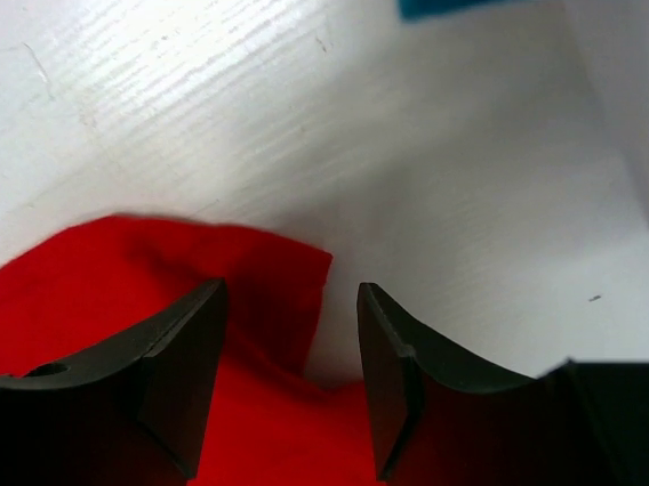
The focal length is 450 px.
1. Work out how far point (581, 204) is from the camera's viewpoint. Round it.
Approximately 6 inches.
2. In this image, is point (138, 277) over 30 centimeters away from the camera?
no
